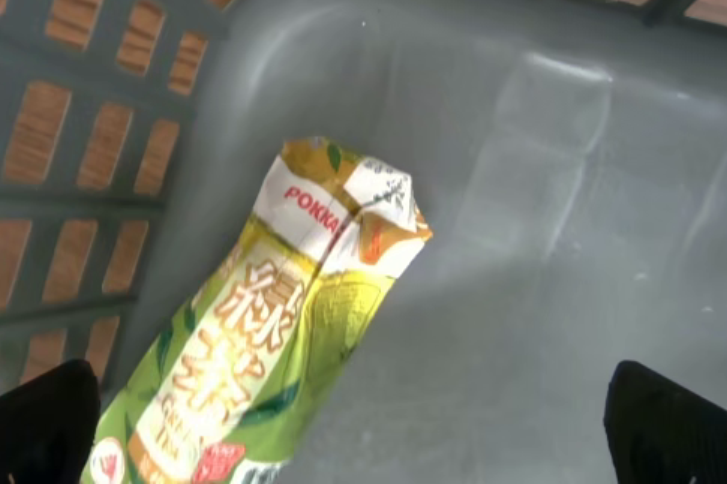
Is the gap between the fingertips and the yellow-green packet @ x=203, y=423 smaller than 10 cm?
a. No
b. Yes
b
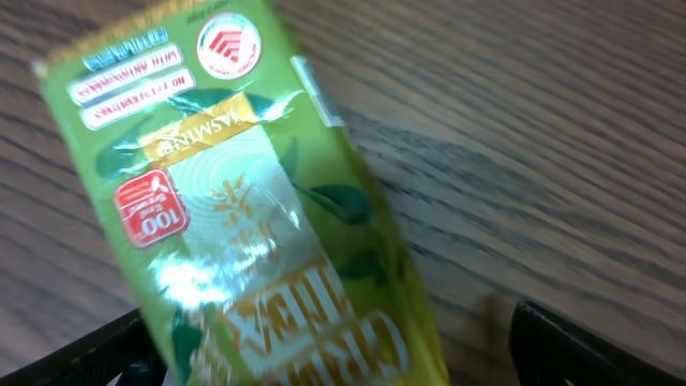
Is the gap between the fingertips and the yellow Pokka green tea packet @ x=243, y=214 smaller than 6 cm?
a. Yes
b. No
a
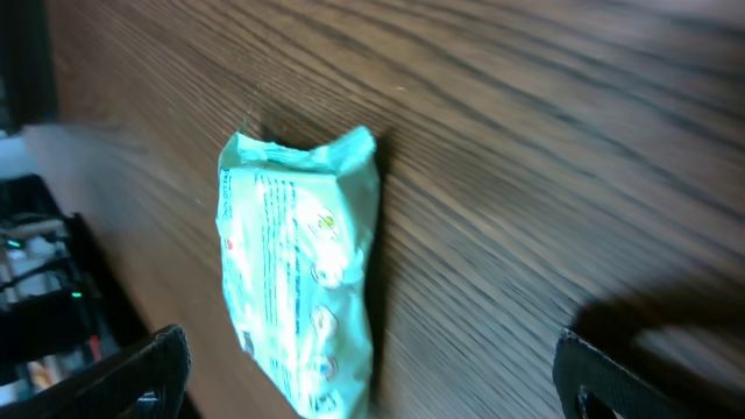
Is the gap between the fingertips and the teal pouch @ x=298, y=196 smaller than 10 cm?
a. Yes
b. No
a
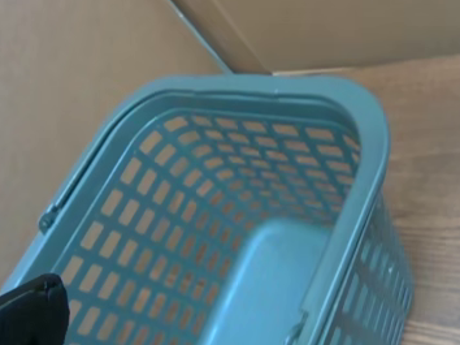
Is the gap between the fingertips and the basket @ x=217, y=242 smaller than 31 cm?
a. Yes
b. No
b
